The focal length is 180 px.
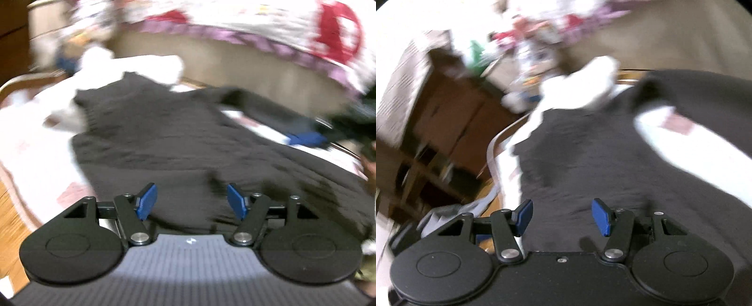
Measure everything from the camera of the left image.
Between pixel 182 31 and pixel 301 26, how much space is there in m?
0.379

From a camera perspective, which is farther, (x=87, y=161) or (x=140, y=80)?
(x=140, y=80)

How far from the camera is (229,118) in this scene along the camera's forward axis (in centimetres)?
40.3

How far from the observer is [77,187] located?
24.8 centimetres

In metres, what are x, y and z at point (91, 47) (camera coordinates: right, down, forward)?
(-0.359, -0.368, 0.490)

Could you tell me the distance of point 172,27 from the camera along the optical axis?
49.4cm

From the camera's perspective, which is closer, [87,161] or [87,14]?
[87,161]

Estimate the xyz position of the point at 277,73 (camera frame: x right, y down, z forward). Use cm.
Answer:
(27.0, -22.9, 45.4)

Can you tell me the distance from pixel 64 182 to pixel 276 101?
605 millimetres

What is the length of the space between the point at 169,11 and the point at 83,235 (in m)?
0.646

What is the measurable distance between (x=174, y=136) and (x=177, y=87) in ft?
0.957

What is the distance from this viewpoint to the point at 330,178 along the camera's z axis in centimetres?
29.3

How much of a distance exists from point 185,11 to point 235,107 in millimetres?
360

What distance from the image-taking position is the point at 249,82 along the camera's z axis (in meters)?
0.513

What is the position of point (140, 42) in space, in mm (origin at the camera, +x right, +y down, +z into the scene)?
(-190, -412, 575)

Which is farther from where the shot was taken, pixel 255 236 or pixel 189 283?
pixel 255 236

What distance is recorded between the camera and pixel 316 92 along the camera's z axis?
42.2 centimetres

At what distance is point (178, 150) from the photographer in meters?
0.320

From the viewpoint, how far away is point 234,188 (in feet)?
0.399

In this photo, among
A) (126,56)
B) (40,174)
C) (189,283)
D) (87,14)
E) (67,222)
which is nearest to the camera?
(189,283)

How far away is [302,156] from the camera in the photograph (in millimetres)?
328

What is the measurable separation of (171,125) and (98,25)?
0.497 meters

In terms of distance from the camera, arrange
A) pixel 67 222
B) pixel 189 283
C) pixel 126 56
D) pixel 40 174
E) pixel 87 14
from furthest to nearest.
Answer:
pixel 126 56
pixel 87 14
pixel 40 174
pixel 67 222
pixel 189 283
